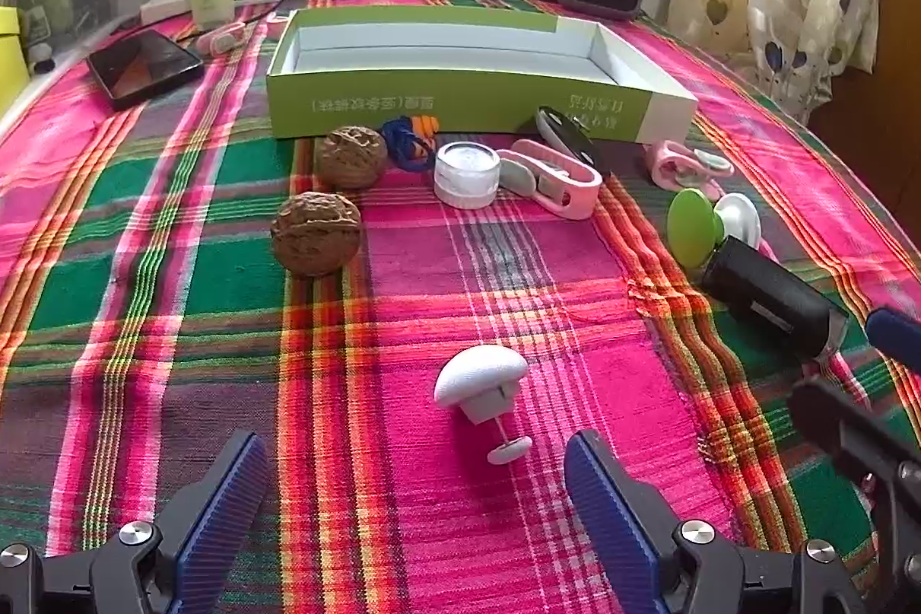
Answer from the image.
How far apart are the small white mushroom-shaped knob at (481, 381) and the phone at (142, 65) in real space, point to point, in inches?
about 14.1 in

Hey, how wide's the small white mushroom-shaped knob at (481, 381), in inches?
about 0.8 in

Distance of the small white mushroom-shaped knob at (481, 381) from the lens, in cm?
about 11.4 cm

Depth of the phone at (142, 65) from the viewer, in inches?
about 11.3 in

